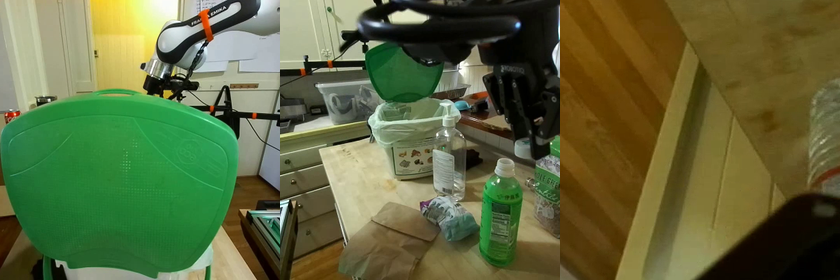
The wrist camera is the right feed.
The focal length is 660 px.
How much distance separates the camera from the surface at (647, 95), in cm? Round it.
Approximately 164 cm

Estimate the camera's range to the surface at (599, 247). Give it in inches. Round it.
Approximately 81 in

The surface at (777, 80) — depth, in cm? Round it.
Approximately 47 cm

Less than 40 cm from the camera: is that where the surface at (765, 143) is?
No

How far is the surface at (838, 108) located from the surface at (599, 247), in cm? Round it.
Approximately 170 cm

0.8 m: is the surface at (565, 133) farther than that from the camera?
Yes

